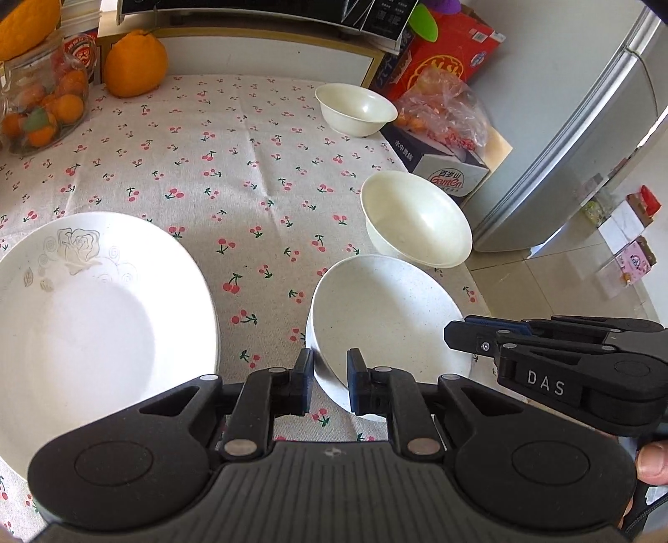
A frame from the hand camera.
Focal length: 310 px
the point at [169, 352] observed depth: 0.156 metres
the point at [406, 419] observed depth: 0.071 metres
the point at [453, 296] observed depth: 0.293 metres
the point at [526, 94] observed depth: 0.559 metres
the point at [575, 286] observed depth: 1.098 metres
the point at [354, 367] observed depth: 0.119 metres
